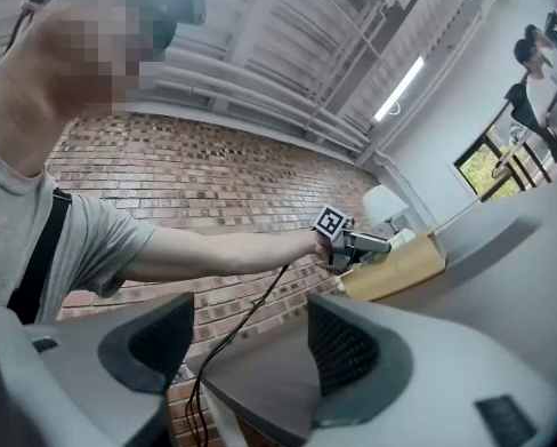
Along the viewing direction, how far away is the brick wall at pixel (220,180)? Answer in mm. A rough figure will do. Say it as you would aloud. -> nine hundred sixty-three millimetres
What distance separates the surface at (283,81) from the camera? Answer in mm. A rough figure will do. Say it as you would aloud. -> one thousand six hundred thirty-four millimetres
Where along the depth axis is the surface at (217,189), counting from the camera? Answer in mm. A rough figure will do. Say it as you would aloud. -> nine hundred eight millimetres
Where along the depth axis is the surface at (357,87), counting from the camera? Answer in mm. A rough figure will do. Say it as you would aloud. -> one thousand eight hundred eighteen millimetres
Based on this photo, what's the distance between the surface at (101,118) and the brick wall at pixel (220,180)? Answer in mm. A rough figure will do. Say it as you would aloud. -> one thousand forty-six millimetres
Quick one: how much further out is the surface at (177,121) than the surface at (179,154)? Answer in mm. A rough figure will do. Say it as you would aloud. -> one hundred seventy-six millimetres
